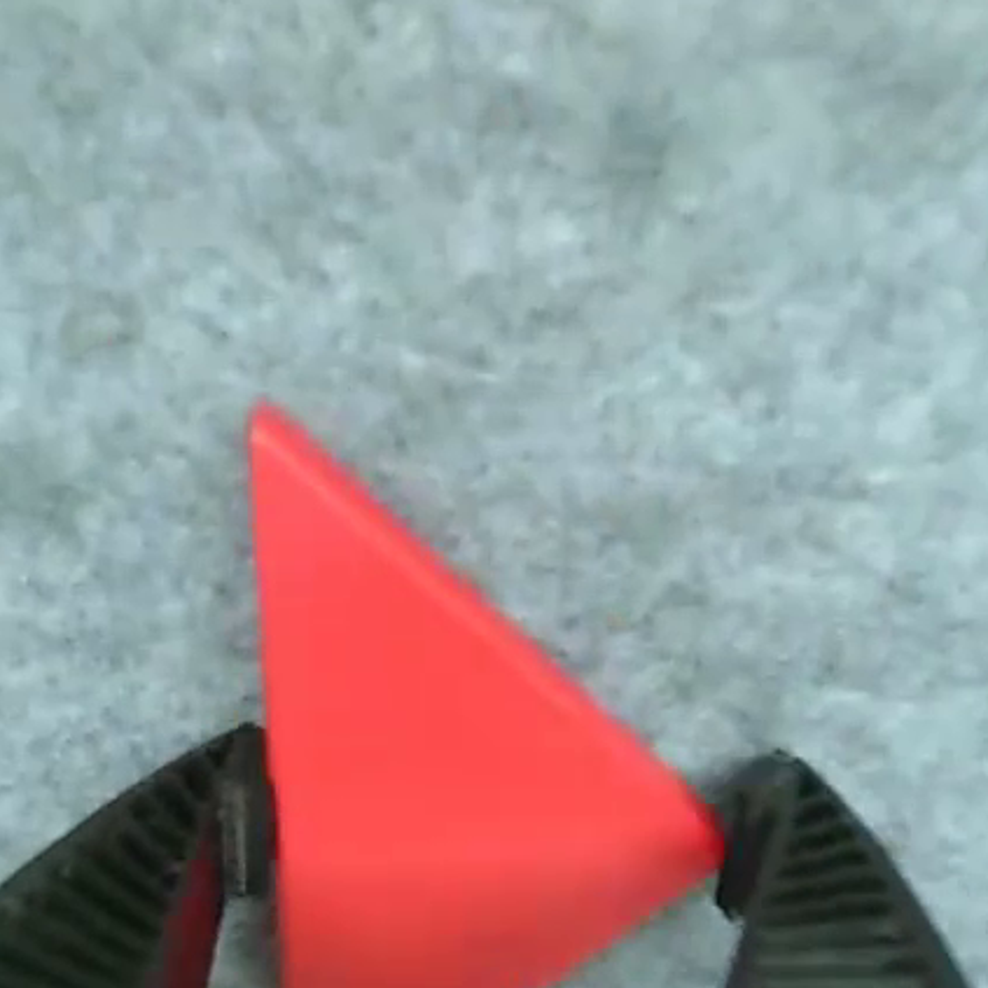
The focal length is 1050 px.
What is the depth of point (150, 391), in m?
0.099
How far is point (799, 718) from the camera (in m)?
0.112
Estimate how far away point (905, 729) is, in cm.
11.3
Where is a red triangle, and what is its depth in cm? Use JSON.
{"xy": [482, 830], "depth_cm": 10.7}
